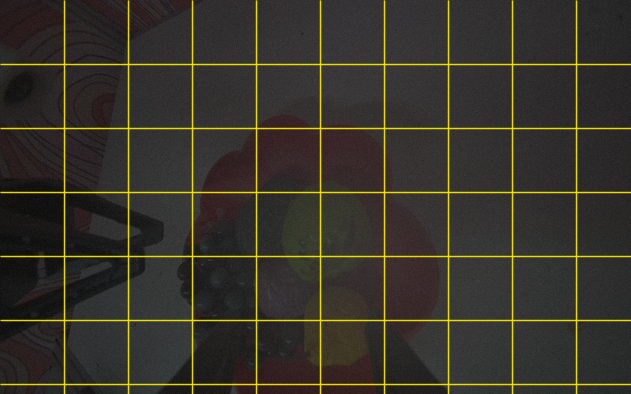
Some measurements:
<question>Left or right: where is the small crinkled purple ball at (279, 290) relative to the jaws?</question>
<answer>left</answer>
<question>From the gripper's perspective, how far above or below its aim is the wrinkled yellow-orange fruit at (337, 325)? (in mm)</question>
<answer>64 millimetres down</answer>
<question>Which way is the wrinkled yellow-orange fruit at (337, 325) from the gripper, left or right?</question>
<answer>right</answer>
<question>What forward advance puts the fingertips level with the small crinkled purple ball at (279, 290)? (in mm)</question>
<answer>74 millimetres</answer>
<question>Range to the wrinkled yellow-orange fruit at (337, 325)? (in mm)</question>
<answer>161 millimetres</answer>
